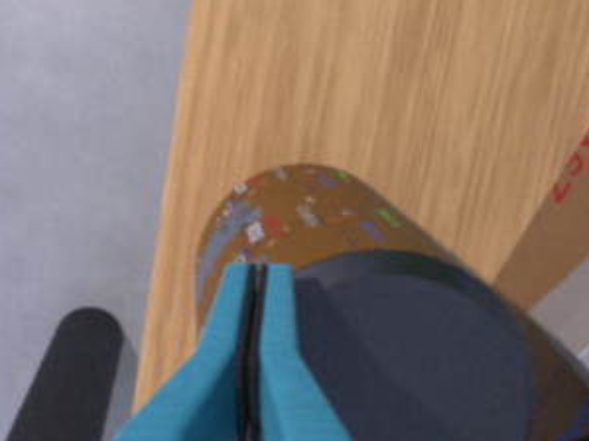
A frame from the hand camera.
> Give me the depth of the spot at pixel (284, 73). (Unit: inches) A rough figure will do.
10 inches
> please estimate depth for the spot at pixel (324, 290)
(Unit: inches) A rough figure will do.
6 inches
> Compute the depth of the can located at (381, 337) in camera coordinates. (Unit: inches) A rough figure will do.
6 inches
> What's the distance from my viewpoint to the spot at pixel (101, 63), in inches? A rough figure will do.
36 inches
> Of the spot at pixel (34, 97) and the spot at pixel (320, 292), which is a longer way from the camera?
The spot at pixel (34, 97)
> Any idea how far the can located at (381, 337) is from the spot at pixel (109, 6), in inches? A rough figure will do.
33 inches
> Of the spot at pixel (176, 136) and the spot at pixel (109, 6), which one is farther from the camera?
The spot at pixel (109, 6)
> Measure the straight-line distance from the spot at pixel (324, 290) to the spot at pixel (176, 136). (Unit: inches) A rough figure will do.
5 inches
